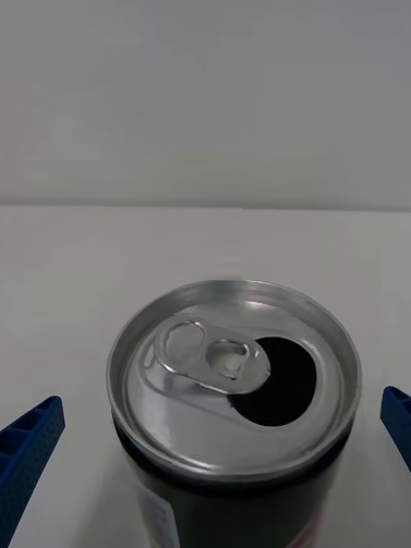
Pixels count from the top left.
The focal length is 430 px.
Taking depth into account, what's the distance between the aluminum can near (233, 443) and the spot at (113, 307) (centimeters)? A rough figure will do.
Looks like 19 cm.
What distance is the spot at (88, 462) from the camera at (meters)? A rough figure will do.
I'd say 0.18 m.
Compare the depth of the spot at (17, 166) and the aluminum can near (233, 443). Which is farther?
The spot at (17, 166), it's more distant.
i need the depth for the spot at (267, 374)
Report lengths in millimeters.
88 mm from the camera.
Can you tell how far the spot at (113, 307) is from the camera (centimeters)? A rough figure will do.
26 cm, roughly.
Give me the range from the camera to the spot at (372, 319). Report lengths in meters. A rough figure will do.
Approximately 0.24 m.
